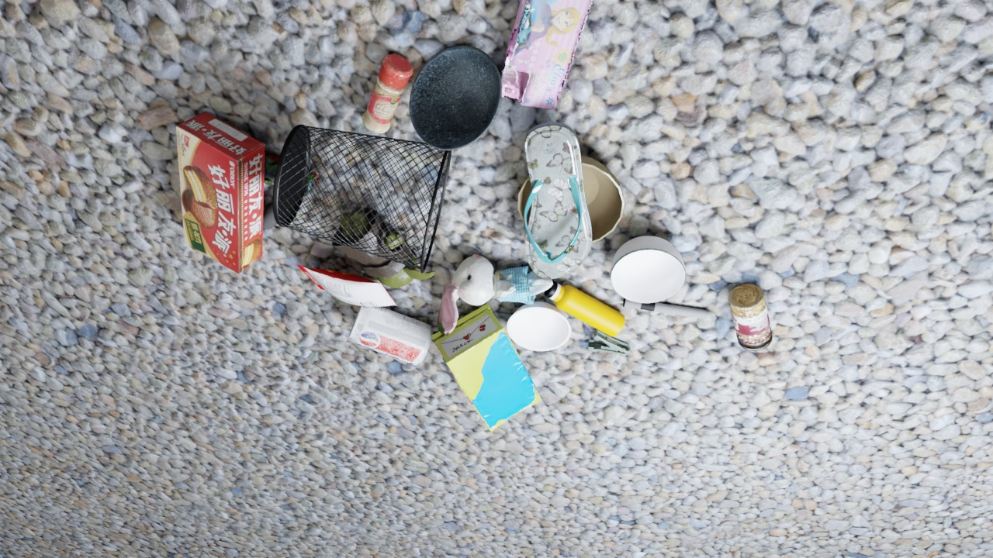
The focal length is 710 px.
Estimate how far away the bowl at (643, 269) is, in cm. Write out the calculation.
Edge pixels: (611, 270), (685, 270)
Real span across the line of sight ≈ 11.5 cm
Apparent span = 685 - 611 = 74 px
Depth = focal length · real span / apparent span = 710 · 11.5 / 74 = 110.3 cm
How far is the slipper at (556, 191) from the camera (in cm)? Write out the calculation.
Edge pixels: (542, 124), (565, 276)
Real span across the line of sight ≈ 21.6 cm
Apparent span = √((565 - 542)² + (276 - 124)²) = 154 px
Depth = focal length · real span / apparent span = 710 · 21.6 / 154 = 99.6 cm
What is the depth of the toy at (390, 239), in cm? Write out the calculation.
Edge pixels: (344, 213), (425, 279)
Real span across the line of sight ≈ 16.6 cm
Apparent span = √((425 - 344)² + (279 - 213)²) = 104 px
Depth = focal length · real span / apparent span = 710 · 16.6 / 104 = 113.3 cm
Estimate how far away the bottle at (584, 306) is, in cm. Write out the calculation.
Edge pixels: (549, 288), (622, 328)
Real span across the line of sight ≈ 14.0 cm
Apparent span = √((622 - 549)² + (328 - 288)²) = 83 px
Depth = focal length · real span / apparent span = 710 · 14.0 / 83 = 119.8 cm
